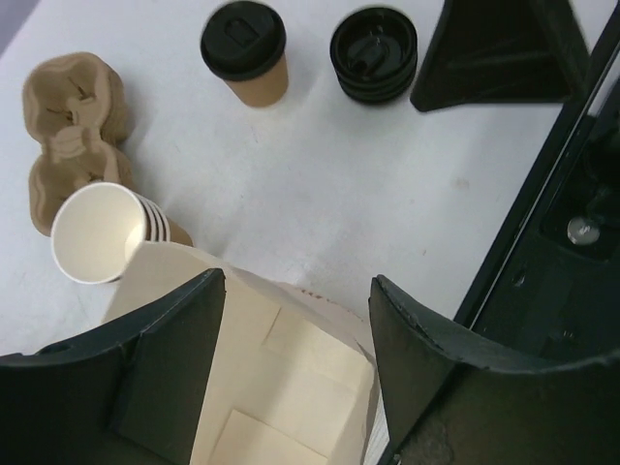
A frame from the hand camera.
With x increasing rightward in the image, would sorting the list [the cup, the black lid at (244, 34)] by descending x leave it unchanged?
no
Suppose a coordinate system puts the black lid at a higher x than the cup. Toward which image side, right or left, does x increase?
right
